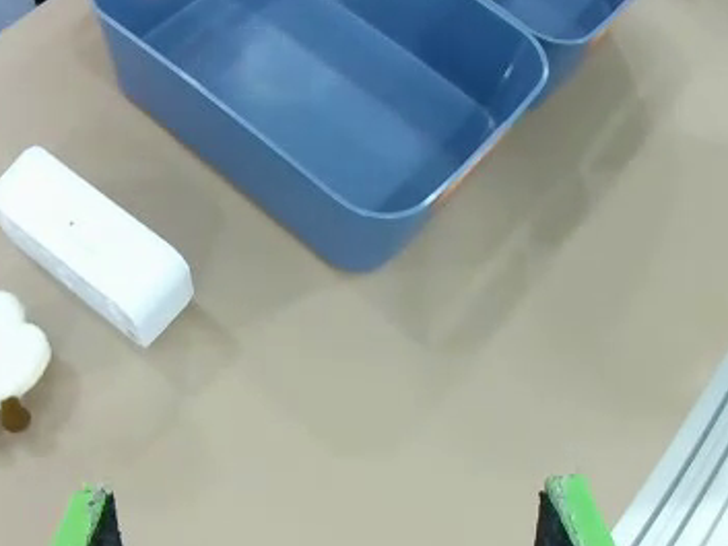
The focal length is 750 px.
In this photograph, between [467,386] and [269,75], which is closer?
[467,386]

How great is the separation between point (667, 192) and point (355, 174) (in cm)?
26.3

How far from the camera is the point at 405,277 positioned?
0.51 m

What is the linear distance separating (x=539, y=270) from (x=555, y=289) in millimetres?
18

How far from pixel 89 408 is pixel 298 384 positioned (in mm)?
133

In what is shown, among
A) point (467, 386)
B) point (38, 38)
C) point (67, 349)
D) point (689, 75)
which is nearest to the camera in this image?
point (67, 349)

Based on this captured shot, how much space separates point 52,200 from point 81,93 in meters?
0.15

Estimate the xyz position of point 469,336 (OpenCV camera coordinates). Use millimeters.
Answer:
(72, 43, 503)

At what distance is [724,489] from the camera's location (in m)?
0.64

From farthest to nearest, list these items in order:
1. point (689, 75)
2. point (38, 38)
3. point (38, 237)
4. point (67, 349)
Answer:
1. point (689, 75)
2. point (38, 38)
3. point (67, 349)
4. point (38, 237)

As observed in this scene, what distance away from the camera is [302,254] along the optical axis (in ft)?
1.66

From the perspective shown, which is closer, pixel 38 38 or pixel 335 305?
pixel 335 305

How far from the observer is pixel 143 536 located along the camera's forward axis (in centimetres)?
41.5

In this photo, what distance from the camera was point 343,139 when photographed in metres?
0.54

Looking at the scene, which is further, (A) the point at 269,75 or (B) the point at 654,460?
(A) the point at 269,75

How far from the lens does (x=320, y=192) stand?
1.401 feet

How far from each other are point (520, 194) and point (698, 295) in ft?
0.54

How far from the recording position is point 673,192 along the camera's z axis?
0.59 m

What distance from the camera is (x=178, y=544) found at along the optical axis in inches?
16.44

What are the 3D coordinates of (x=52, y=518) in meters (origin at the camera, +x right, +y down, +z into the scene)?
(-0.188, 0.148, 0.410)

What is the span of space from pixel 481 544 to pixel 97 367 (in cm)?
26.9

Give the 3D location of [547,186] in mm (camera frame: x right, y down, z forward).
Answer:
(142, -67, 565)

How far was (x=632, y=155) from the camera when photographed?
59.4 centimetres
